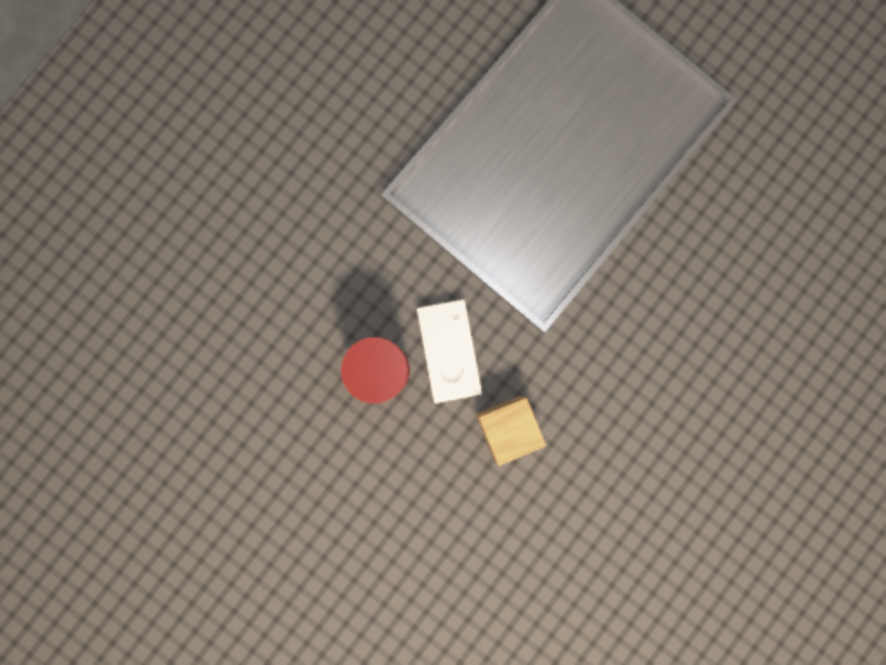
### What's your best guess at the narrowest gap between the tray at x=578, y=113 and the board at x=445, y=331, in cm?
about 2.0 cm

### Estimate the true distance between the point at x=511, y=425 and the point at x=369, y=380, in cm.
about 10.8 cm

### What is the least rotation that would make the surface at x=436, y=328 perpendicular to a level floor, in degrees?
about 90 degrees

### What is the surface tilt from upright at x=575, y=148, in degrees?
about 90 degrees

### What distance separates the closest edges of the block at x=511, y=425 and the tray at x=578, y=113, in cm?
about 5.1 cm

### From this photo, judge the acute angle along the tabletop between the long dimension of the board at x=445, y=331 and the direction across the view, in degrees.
about 79 degrees

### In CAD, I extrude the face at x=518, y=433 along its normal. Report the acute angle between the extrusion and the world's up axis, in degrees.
about 0 degrees

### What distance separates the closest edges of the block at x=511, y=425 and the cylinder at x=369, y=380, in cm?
about 5.7 cm

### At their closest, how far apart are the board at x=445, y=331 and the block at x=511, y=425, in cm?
about 1.3 cm

